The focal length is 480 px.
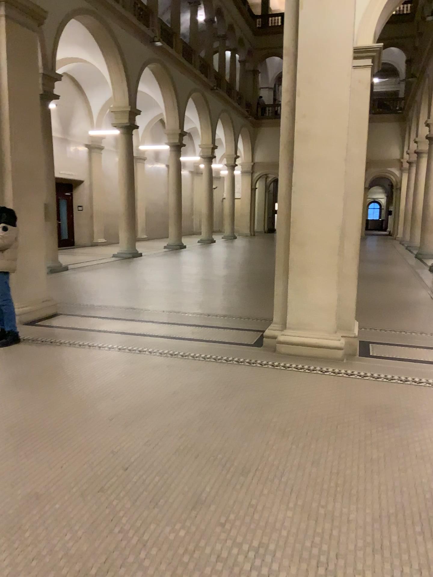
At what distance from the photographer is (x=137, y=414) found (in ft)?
11.9

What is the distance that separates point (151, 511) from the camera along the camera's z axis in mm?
2469

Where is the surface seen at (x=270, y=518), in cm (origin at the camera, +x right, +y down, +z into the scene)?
(28, 120, 243)

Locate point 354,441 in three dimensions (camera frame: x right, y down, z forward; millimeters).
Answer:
(940, 1085, 3254)

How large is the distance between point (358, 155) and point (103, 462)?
12.6 feet

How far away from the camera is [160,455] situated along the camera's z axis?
9.96 ft

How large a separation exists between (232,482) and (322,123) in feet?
11.8

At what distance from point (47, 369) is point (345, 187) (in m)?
3.49

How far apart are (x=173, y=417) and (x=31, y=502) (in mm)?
1259

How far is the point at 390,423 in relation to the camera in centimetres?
354

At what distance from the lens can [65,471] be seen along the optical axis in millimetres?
2840

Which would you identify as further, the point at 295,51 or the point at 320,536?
the point at 295,51

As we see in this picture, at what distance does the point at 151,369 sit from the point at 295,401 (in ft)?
4.90

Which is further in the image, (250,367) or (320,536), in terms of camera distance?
(250,367)

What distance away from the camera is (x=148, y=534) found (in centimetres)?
230

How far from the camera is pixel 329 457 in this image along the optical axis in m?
3.04

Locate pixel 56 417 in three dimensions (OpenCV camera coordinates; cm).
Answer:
(-119, 101, 357)

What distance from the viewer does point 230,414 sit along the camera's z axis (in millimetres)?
3656

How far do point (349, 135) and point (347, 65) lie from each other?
0.66 meters

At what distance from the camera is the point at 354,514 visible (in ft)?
8.14
